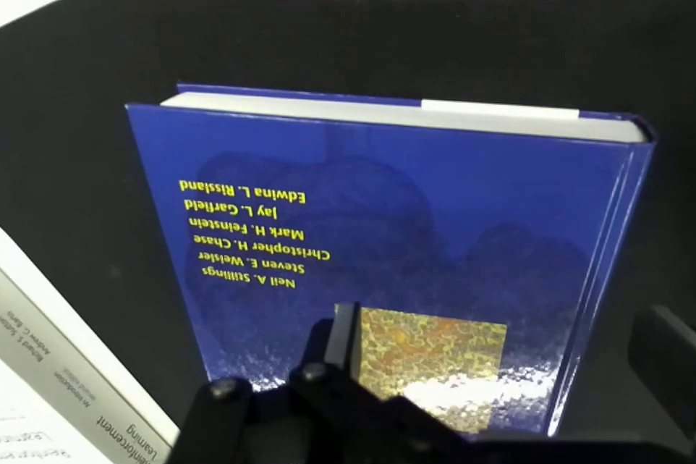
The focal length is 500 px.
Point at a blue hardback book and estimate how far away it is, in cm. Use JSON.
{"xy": [437, 211], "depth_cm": 18.4}
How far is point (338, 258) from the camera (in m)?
0.21
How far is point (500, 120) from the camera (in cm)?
18.3
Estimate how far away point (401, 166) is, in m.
0.18
